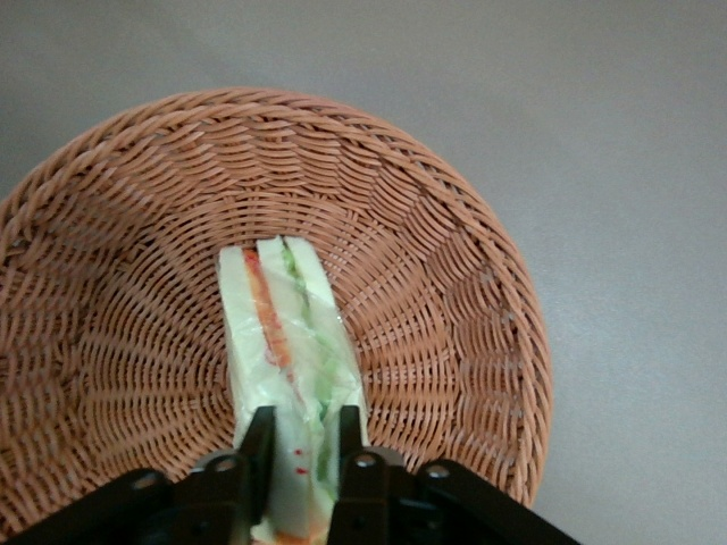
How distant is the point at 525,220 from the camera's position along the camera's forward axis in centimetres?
26.1

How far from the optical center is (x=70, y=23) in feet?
0.847

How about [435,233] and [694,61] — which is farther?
[694,61]

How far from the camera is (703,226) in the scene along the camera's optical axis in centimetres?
26.1

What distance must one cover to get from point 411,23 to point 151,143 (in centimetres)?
16.3

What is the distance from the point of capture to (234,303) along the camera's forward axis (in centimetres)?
17.9

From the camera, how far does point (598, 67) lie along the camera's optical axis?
0.849 feet

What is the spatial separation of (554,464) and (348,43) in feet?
0.922

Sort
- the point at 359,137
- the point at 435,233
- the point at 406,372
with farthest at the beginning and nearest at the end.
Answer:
1. the point at 406,372
2. the point at 435,233
3. the point at 359,137

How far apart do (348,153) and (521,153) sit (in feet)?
0.361

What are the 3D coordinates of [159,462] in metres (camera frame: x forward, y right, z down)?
(0.249, -0.118, 0.105)

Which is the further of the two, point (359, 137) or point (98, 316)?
point (98, 316)

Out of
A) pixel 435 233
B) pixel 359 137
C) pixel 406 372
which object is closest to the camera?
pixel 359 137

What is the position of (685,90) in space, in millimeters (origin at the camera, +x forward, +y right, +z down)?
(259, 189, -111)

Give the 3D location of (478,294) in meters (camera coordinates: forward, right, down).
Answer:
(0.225, 0.057, 0.008)

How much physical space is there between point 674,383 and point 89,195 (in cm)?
34.3

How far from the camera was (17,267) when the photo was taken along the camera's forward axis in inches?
8.43

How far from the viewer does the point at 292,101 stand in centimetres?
20.8

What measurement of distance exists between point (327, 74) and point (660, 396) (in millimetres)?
278

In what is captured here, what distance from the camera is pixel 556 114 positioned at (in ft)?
0.851

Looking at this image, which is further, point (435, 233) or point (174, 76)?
point (174, 76)

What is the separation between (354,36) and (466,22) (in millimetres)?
66

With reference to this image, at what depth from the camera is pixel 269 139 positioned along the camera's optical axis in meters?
0.221
